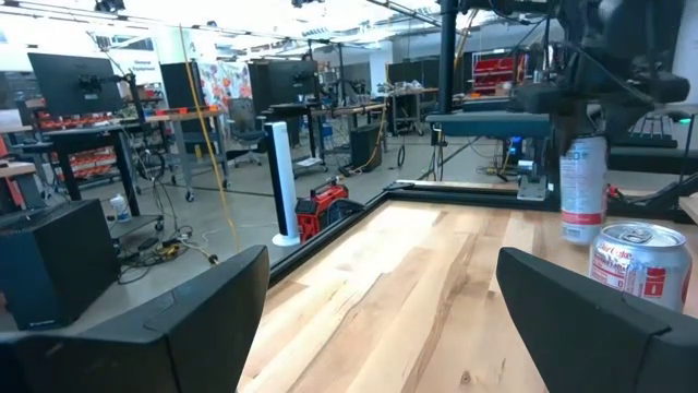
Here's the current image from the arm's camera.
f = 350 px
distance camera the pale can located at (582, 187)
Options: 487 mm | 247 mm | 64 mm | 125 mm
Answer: 487 mm
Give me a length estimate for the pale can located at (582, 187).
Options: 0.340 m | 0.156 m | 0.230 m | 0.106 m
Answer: 0.156 m
